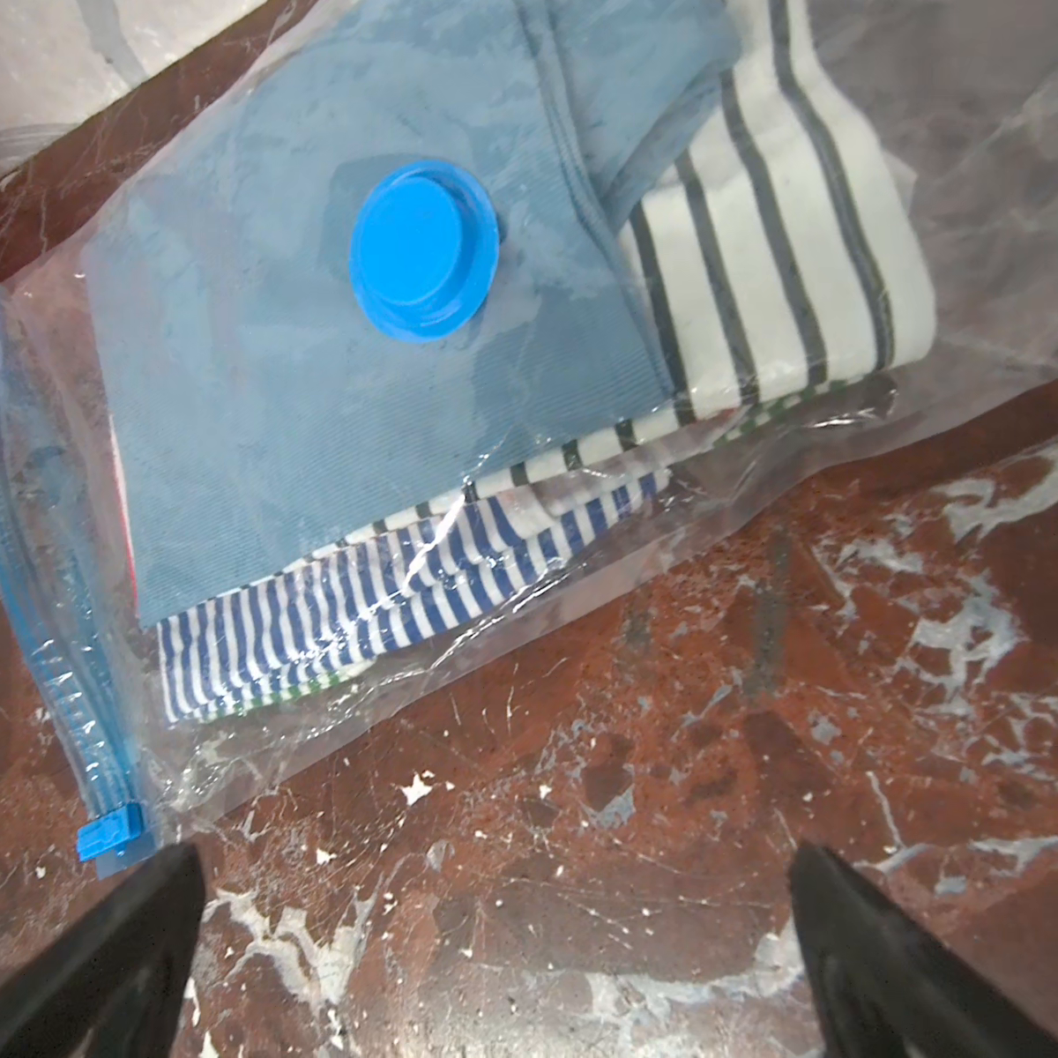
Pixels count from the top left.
Q1. will need to grip the blue-and-white striped cloth at pixel (405,585), how wide is it
[cm] Format: JSON
A1. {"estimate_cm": 4.0}

Q2. What distance is there between the blue-and-white striped cloth at pixel (405,585) and the blue cloth at pixel (293,424), in cm? Format: JSON
A2. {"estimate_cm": 7.1}

Q3. camera to the blue-and-white striped cloth at pixel (405,585) distance pls
[cm] Format: JSON
A3. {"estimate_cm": 22.1}

